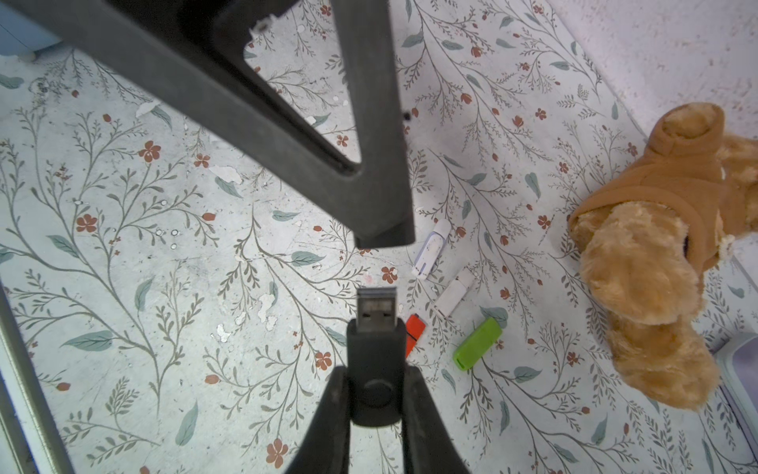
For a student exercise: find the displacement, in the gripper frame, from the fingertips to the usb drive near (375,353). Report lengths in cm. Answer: left by 0.1 centimetres, up by 1.5 centimetres, back by 0.1 centimetres
